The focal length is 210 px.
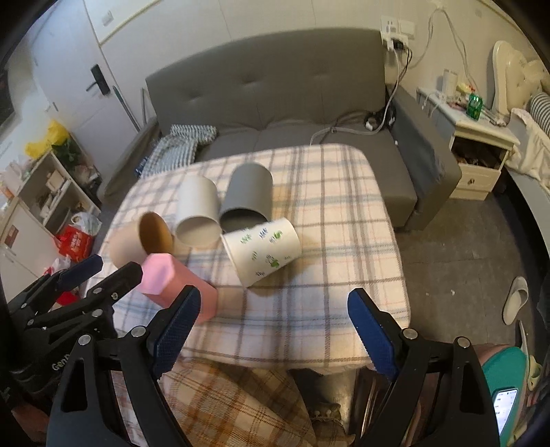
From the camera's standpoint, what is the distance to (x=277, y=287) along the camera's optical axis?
0.262 metres

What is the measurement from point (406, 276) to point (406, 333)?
0.791 metres

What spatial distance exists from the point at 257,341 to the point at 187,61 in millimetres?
1117

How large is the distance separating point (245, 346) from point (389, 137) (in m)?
0.890

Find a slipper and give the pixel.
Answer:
(516, 303)

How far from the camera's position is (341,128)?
794mm

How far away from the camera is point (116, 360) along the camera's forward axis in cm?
5.2

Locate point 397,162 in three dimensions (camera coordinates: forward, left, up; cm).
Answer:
(63.9, -44.0, 24.7)

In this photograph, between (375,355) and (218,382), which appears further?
(218,382)

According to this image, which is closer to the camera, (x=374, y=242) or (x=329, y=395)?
(x=374, y=242)

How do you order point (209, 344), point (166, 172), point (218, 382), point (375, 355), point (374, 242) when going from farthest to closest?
point (166, 172) → point (374, 242) → point (209, 344) → point (218, 382) → point (375, 355)

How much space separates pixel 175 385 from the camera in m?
0.171

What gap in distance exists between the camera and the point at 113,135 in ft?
3.856

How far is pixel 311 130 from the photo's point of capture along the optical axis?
32.61 inches

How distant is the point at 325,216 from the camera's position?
0.313 m

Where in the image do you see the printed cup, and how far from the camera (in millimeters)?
[265,251], 234 millimeters

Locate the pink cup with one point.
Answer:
(179, 289)

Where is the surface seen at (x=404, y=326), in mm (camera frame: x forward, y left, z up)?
(197, -152, -112)

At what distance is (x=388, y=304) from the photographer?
0.218 metres

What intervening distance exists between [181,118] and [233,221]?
37.59 inches
